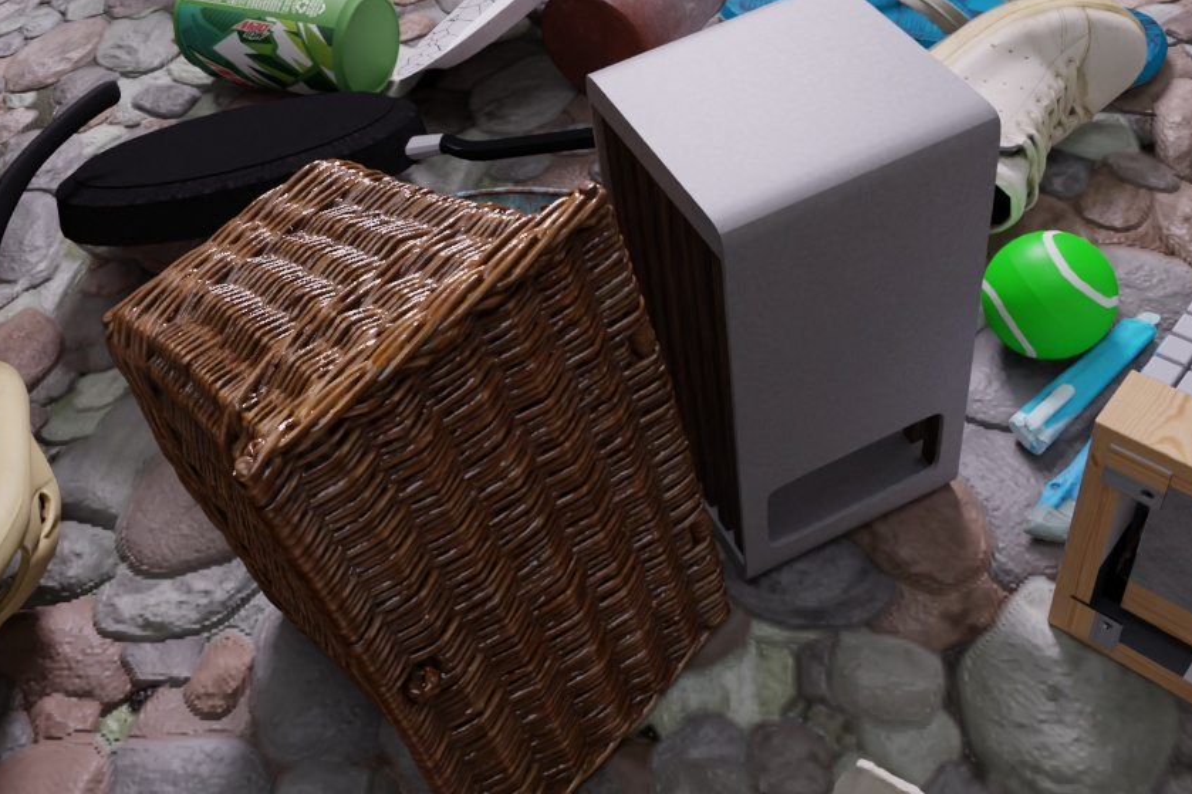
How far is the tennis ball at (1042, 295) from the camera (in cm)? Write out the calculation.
Edge pixels: (981, 295), (1119, 295)
Physical size parallel to the image plane ≈ 7.0 cm
Size in the image = 1119 - 981 = 138 px
Focal length ≈ 1300 px
Distance from the camera = focal length * physical size / size in the image = 1300 * 7.0 / 138 = 65.9 cm
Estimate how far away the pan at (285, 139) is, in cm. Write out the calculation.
Edge pixels: (80, 244), (581, 128)
Physical size parallel to the image plane ≈ 30.5 cm
Size in the image = sqrt((581 - 80)^2 + (244 - 128)^2) = 514 px
Distance from the camera = focal length * physical size / size in the image = 1300 * 30.5 / 514 = 77.1 cm
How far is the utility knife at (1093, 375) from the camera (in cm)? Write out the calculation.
Edge pixels: (1019, 444), (1151, 312)
Physical size parallel to the image plane ≈ 9.3 cm
Size in the image = sqrt((1151 - 1019)^2 + (444 - 312)^2) = 187 px
Distance from the camera = focal length * physical size / size in the image = 1300 * 9.3 / 187 = 64.7 cm
